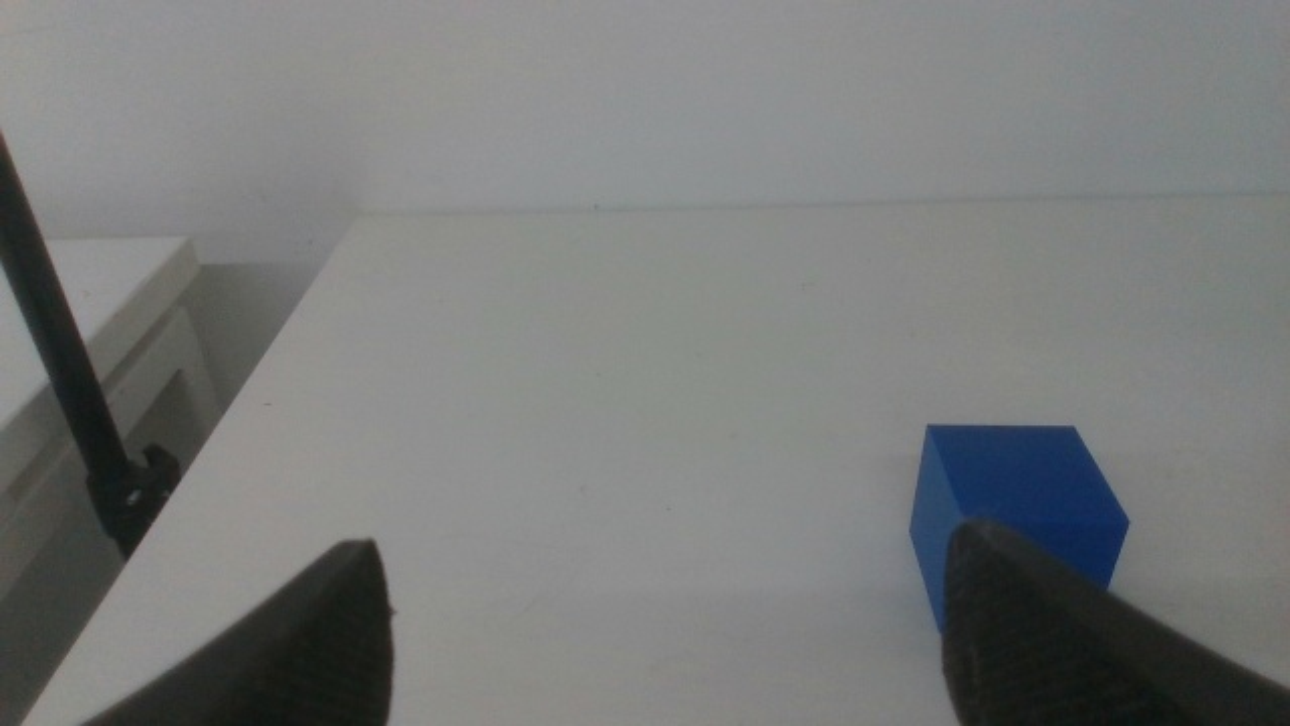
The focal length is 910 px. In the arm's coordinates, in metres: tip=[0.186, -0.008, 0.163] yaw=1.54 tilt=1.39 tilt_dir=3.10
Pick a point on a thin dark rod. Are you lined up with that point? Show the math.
Thin dark rod: at (73, 384)
Spot straight below the gripper: below the image
Offset right in the image ~ -0.268 m
Offset up in the image ~ 0.278 m
Image right, in the arm's axes = (cos(yaw), sin(yaw)) = (cos(1.54), sin(1.54)) = (0.031, 1.000)
Image up, in the arm's axes = (-sin(yaw), cos(yaw)) = (-1.000, 0.031)
Move = offset right * image right + offset up * image up = -0.268 * (0.031, 1.000) + 0.278 * (-1.000, 0.031) = (-0.286, -0.259) m
New position = tip + move = (0.186, -0.008) + (-0.286, -0.259) = (-0.100, -0.267) m
Length of the move = sqrt((-0.286)**2 + (-0.259)**2) = 0.386 m
Lined up (within 0.02 m)? 0.386 >= 0.02, so no
